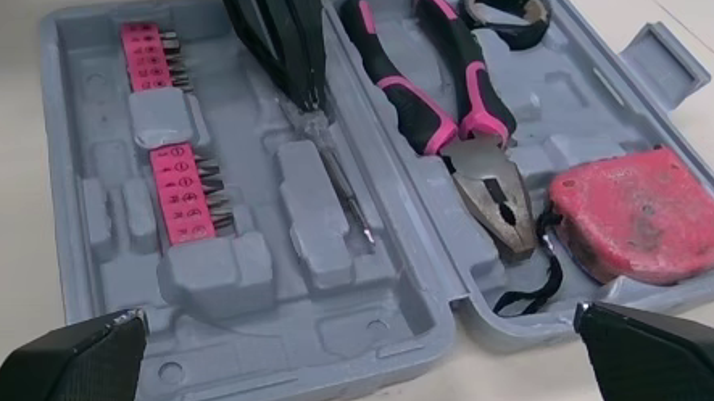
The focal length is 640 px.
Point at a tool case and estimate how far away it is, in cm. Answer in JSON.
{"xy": [282, 314], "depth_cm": 21.6}
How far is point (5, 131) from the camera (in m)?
0.266
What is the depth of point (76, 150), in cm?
24.4
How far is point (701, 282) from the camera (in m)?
0.221
